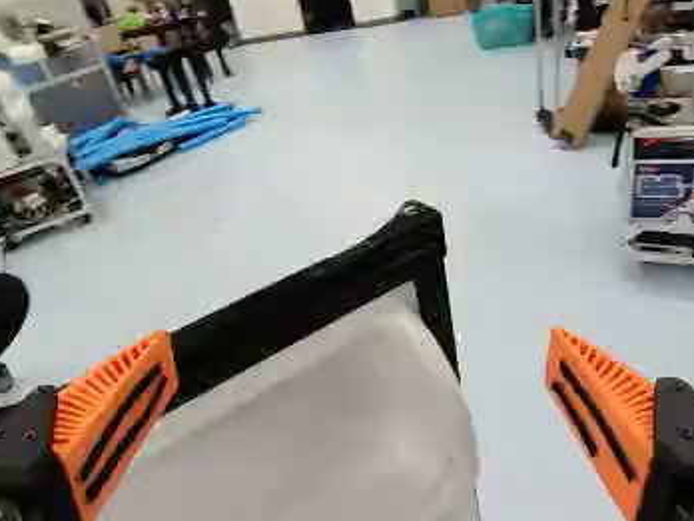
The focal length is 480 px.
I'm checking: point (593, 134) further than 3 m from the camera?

No.

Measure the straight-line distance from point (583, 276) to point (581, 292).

Around 0.08 m.

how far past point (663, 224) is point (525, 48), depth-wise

Around 2.69 m.

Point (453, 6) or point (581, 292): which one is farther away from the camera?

Point (453, 6).

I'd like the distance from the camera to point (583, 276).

Around 1.44 m.

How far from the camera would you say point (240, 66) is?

Around 6.35 m.

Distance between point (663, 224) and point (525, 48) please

Around 3.27 m.

